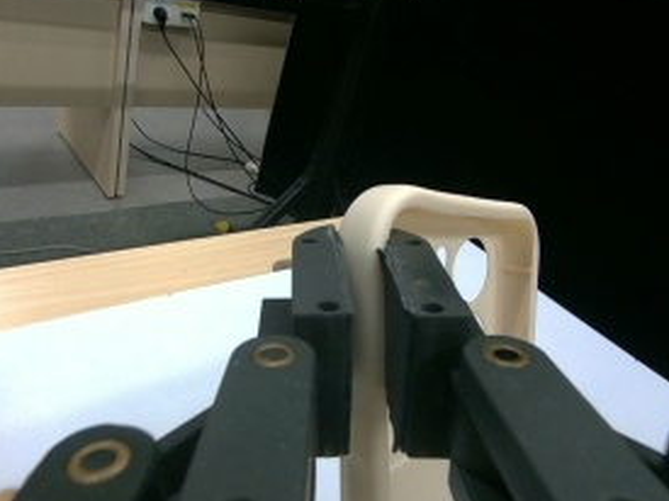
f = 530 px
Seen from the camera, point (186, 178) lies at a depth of 2044 mm.
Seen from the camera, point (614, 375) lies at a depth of 513 mm.
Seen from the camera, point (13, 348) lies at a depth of 349 mm.
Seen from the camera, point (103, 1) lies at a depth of 1404 mm.
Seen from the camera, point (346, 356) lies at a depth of 81 mm.
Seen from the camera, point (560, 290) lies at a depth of 1203 mm.
